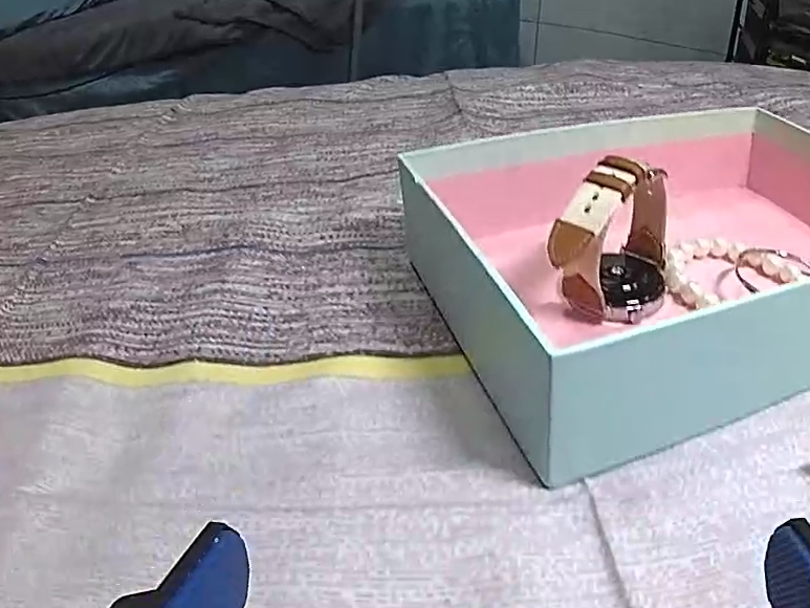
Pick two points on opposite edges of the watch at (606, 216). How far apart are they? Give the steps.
Real size ≈ 6.2 cm
Opposite edges: (606, 320), (607, 155)
Size in pixels = √((607 − 606)² + (320 − 155)²) = 165 px
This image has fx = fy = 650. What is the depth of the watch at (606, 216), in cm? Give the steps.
Distance from the camera = focal length × real size / size in pixels = 650 × 6.2 / 165 = 24.4 cm
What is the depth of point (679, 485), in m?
0.18
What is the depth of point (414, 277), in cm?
27.5
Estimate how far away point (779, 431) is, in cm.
19.3
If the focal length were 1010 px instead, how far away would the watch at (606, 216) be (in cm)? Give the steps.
Distance from the camera = focal length × real size / size in pixels = 1010 × 6.2 / 165 = 38.0 cm
